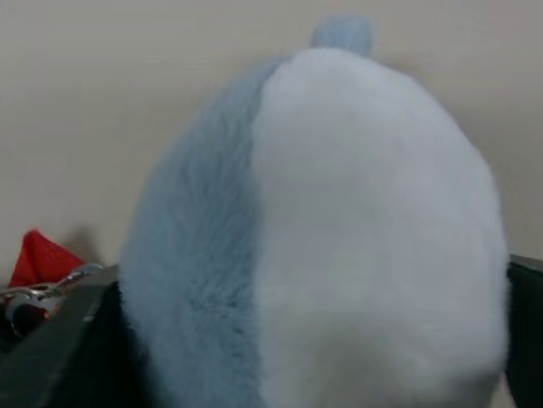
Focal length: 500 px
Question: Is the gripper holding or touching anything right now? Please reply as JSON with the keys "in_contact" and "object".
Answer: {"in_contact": "unclear", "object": "possibly the fuzzy light blue and white item between the dark parts at the edges"}

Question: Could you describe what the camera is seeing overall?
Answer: A fuzzy, rounded light blue and white object fills most of the view, with a small blue nub at its top. Behind it is a plain beige surface, and dark parts show at the lower left and right edges. Something red and a shiny metallic item are at the left.

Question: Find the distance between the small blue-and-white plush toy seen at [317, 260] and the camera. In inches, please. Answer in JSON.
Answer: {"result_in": 3}

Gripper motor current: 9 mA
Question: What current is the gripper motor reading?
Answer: The gripper motor current reads 9 mA.

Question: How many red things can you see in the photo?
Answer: Just one.

